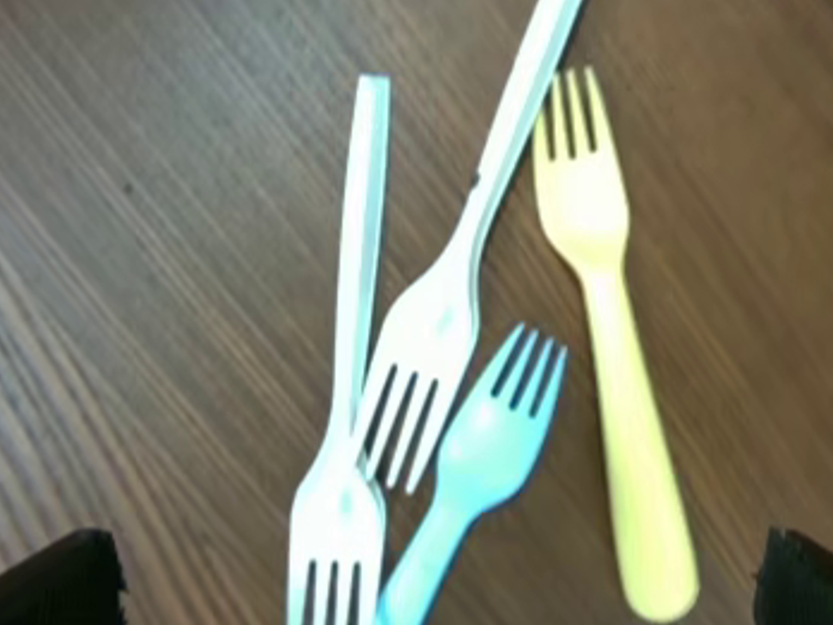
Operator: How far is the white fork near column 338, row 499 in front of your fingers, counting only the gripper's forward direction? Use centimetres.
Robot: 10.3 centimetres
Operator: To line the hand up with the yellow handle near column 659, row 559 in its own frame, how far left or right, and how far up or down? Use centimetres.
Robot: 6.3 centimetres right / 9.6 centimetres down
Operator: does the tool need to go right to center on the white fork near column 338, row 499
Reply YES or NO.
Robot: NO
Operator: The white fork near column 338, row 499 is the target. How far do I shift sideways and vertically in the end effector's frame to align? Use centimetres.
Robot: 3.0 centimetres left / 7.8 centimetres down
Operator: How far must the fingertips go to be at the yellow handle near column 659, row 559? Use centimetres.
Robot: 15.1 centimetres
